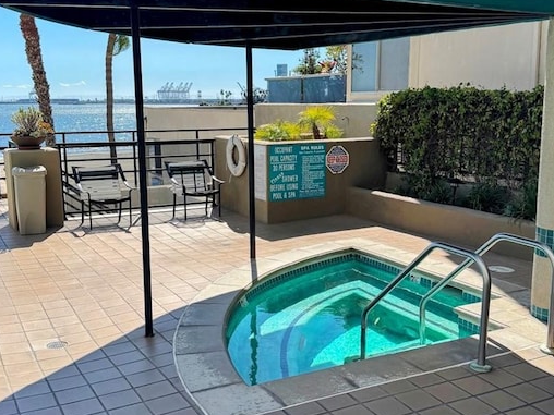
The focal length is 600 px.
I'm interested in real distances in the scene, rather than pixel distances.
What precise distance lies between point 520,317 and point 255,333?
2.21 metres

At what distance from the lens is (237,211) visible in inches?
371

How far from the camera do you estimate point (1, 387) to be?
12.3 ft

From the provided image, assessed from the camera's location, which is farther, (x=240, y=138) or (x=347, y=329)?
(x=240, y=138)

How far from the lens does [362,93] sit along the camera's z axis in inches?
488

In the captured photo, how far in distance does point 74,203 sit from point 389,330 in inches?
291

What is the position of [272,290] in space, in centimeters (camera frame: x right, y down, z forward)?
(-5, 85, 613)

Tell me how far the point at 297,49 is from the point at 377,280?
9.49 ft

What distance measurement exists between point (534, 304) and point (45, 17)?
472 cm

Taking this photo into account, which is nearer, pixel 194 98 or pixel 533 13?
pixel 533 13

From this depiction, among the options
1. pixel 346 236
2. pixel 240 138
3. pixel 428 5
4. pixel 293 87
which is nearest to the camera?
pixel 428 5

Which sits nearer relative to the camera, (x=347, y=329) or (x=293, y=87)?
(x=347, y=329)

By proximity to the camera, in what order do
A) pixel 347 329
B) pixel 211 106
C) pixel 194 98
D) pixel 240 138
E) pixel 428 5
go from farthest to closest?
pixel 194 98 → pixel 211 106 → pixel 240 138 → pixel 347 329 → pixel 428 5

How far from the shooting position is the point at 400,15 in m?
4.73

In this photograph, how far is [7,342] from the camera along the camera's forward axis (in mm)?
4474

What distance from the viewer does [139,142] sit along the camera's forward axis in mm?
4353

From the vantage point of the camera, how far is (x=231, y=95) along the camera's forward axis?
23.9 metres

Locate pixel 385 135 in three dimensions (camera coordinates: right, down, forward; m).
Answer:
(1.72, -1.14, 9.45)

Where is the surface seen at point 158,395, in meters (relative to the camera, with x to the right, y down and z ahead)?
(-0.71, 1.14, 3.60)

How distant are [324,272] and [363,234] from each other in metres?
1.47

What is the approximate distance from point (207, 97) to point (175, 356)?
2201 centimetres

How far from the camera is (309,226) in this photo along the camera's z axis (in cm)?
853

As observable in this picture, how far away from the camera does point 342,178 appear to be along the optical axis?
9279 mm
